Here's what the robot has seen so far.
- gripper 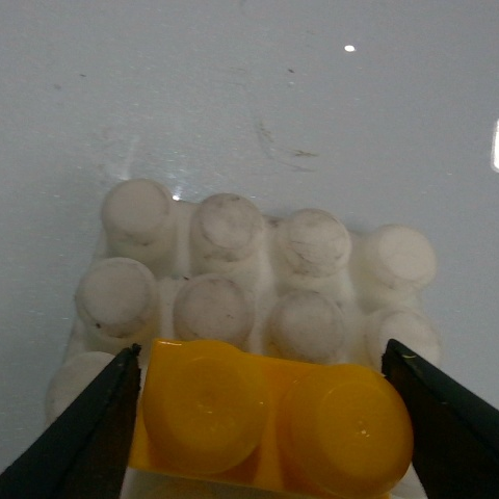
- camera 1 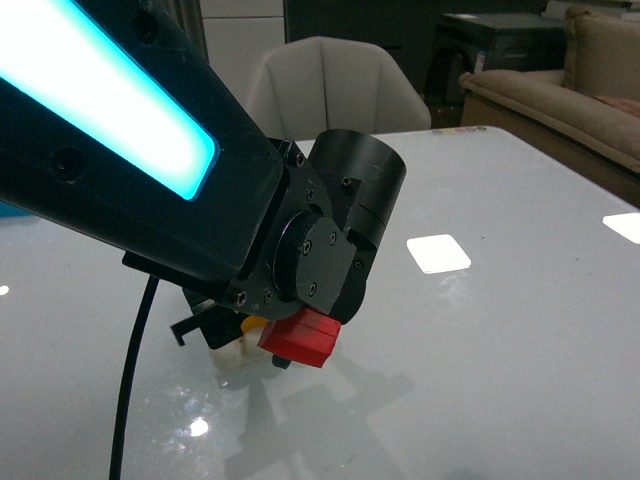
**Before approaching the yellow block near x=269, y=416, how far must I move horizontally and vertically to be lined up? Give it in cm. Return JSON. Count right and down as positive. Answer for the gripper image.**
{"right_cm": 0.3, "down_cm": 0.4}

